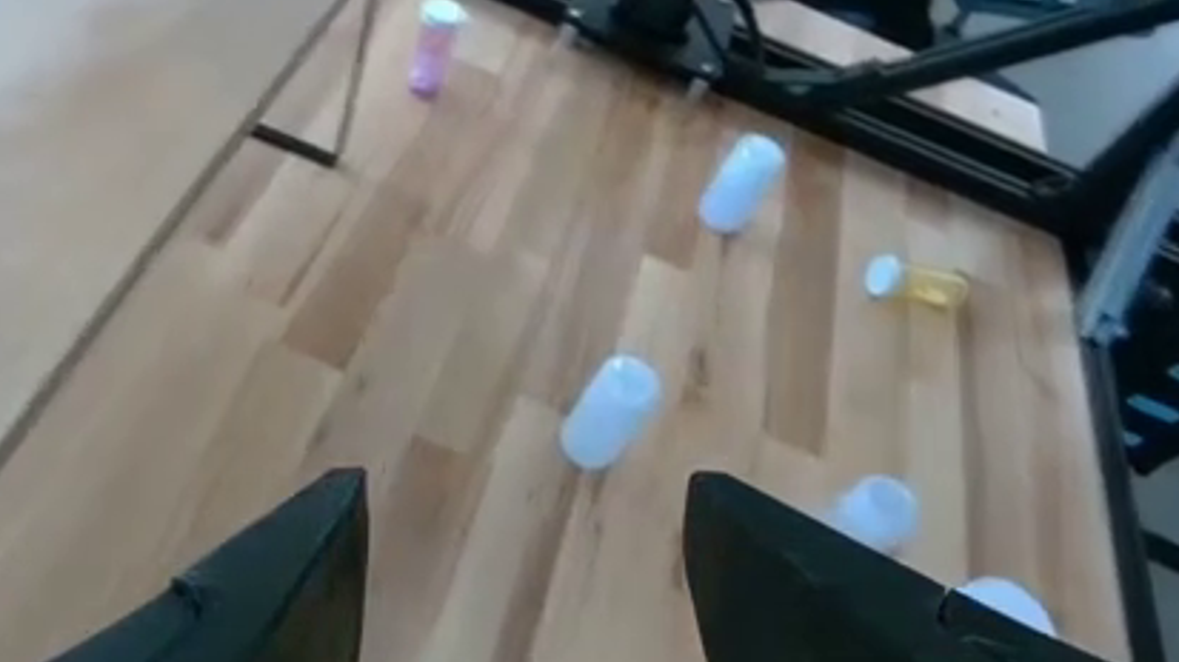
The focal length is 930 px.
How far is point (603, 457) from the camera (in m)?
0.471
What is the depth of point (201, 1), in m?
0.392
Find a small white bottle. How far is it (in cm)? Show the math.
Position in the image: (749, 172)
Endpoints: (712, 229), (769, 140)
Size in the image = √((769 − 712)² + (229 − 140)²) = 106 px
Physical size ≈ 6.9 cm
Depth = focal length × physical size ÷ size in the image = 930 × 6.9 ÷ 106 = 60.5 cm
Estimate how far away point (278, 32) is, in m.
0.393
